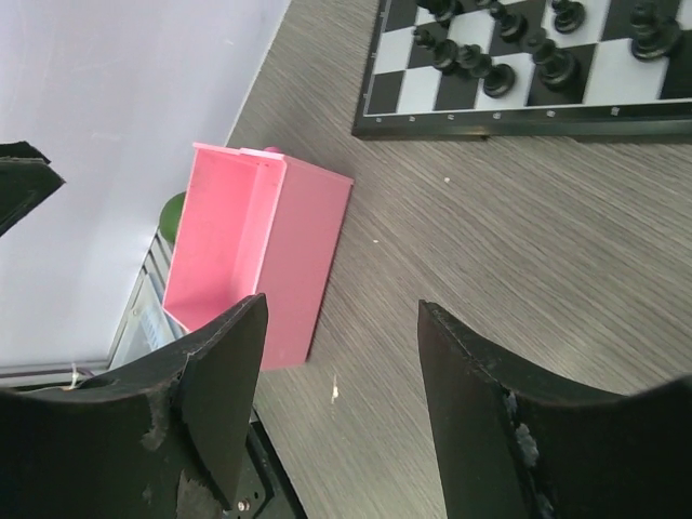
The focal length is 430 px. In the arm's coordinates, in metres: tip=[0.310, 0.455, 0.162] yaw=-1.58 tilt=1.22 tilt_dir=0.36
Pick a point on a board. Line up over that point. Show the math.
Board: pixel (621, 97)
Where the gripper would land: (510, 324)
Offset right in the picture ≈ 0.073 m
Offset up in the picture ≈ 0.106 m
Picture right, in the arm's axes = (cos(yaw), sin(yaw)) = (cos(-1.58), sin(-1.58)) = (-0.009, -1.000)
Picture up, in the arm's axes = (-sin(yaw), cos(yaw)) = (1.000, -0.009)
Move = offset right × picture right + offset up × picture up = 0.073 × (-0.009, -1.000) + 0.106 × (1.000, -0.009) = (0.105, -0.074) m
New position = tip + move = (0.310, 0.455) + (0.105, -0.074) = (0.415, 0.381) m
Length of the move = √(0.105² + (-0.074)²) = 0.128 m
Already lined up (within 0.02 m)? 0.128 ≥ 0.02, so no
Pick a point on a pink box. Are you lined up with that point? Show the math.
Pink box: pixel (294, 210)
Where the gripper would land: (510, 324)
Offset right in the picture ≈ -0.132 m
Offset up in the picture ≈ 0.085 m
Picture right, in the arm's axes = (cos(yaw), sin(yaw)) = (cos(-1.58), sin(-1.58)) = (-0.009, -1.000)
Picture up, in the arm's axes = (-sin(yaw), cos(yaw)) = (1.000, -0.009)
Move = offset right × picture right + offset up × picture up = -0.132 × (-0.009, -1.000) + 0.085 × (1.000, -0.009) = (0.086, 0.131) m
New position = tip + move = (0.310, 0.455) + (0.086, 0.131) = (0.396, 0.586) m
Length of the move = √(0.086² + 0.131²) = 0.157 m
Lined up (within 0.02 m)? 0.157 ≥ 0.02, so no
